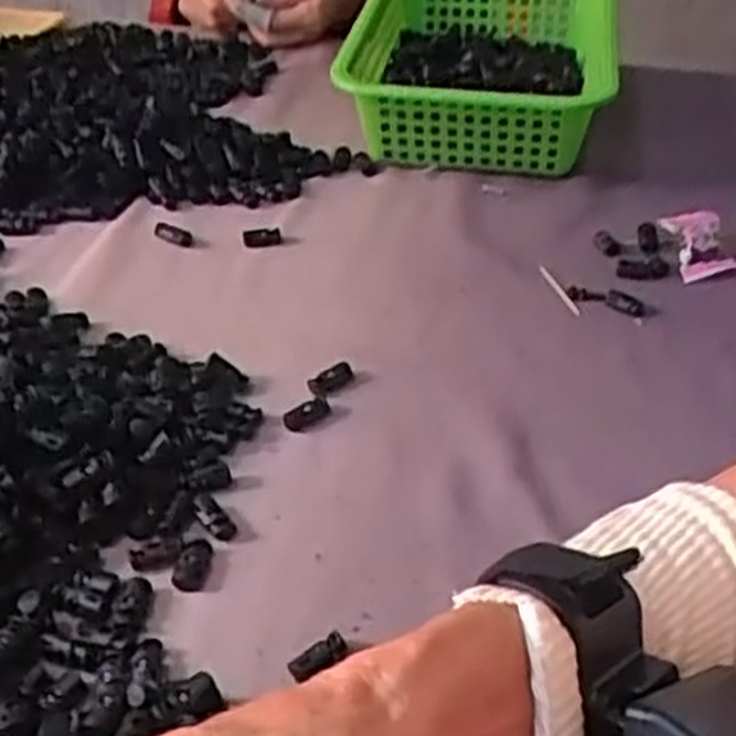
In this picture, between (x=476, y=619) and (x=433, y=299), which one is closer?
(x=476, y=619)

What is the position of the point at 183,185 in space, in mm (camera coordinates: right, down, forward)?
(-142, -141, 780)

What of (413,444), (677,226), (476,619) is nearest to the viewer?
(476,619)

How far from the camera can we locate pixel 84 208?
0.771m

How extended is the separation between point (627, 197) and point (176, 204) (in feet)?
1.167

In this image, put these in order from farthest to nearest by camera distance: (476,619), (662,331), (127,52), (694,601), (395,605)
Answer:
(127,52)
(662,331)
(395,605)
(694,601)
(476,619)

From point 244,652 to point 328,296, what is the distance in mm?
306

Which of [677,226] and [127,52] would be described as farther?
[127,52]

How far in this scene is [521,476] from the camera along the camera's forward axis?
0.531m

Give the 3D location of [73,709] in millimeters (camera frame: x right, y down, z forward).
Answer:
(-124, 144, 418)

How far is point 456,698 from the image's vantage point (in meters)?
0.233

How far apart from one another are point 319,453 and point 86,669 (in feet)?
0.570

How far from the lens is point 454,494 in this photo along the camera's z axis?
1.727 feet

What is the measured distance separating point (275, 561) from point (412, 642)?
0.890 feet

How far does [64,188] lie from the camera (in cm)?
77.6

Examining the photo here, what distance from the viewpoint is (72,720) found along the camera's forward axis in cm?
41.3

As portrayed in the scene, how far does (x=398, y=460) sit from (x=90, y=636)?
18.6cm

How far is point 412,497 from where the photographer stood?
1.725ft

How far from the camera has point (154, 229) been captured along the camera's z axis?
75.1 cm

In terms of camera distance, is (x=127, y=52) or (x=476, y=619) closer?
(x=476, y=619)

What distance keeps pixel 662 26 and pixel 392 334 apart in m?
1.087

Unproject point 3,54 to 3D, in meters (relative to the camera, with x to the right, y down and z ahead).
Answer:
(-0.296, -0.255, 0.838)

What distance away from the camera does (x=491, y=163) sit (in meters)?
0.817
